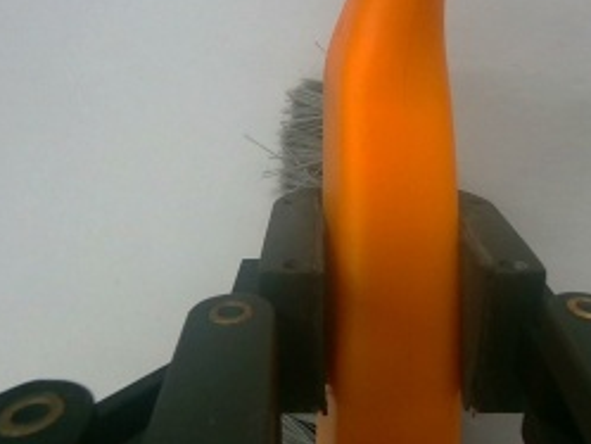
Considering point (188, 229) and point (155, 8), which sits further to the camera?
point (155, 8)

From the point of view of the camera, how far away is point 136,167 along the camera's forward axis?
0.618 ft

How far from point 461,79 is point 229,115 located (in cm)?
7.6

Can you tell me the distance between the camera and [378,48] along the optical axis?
0.266 ft

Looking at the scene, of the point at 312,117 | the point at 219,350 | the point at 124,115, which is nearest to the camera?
the point at 219,350

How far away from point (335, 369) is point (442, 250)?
0.026 meters

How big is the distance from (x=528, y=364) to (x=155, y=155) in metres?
0.147

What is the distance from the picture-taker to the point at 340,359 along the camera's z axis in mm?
83

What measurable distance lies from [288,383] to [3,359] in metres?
0.159

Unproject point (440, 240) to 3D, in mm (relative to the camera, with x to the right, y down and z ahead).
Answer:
(24, 3, 82)

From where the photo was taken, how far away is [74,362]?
18.0cm

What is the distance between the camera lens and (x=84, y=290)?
0.608ft

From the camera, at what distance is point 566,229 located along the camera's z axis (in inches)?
4.86

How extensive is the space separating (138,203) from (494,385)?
140 mm

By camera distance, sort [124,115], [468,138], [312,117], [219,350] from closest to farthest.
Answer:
[219,350] < [468,138] < [312,117] < [124,115]

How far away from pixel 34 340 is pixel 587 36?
202 mm

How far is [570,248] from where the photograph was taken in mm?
122

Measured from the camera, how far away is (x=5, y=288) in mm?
202

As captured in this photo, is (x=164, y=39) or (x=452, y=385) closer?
(x=452, y=385)

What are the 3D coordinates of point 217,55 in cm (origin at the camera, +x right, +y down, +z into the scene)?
(-2.7, -5.8, 18.5)

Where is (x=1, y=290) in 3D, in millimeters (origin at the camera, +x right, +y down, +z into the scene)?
(-110, 26, 203)

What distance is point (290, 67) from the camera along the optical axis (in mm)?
170

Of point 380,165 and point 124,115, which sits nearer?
point 380,165
